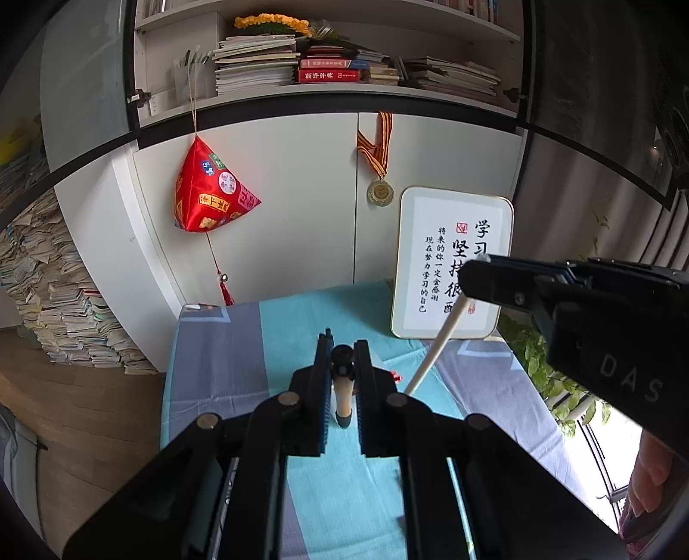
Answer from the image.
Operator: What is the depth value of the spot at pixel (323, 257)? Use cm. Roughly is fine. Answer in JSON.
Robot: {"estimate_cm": 72}
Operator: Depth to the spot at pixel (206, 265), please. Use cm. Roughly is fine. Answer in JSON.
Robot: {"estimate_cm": 64}
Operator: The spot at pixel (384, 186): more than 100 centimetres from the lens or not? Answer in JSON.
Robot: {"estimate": false}
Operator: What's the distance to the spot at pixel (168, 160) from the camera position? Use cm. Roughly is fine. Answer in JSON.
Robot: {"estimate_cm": 44}
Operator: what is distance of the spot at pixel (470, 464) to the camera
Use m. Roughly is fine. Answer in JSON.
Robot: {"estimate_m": 0.05}
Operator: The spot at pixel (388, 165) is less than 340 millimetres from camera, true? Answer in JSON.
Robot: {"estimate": false}
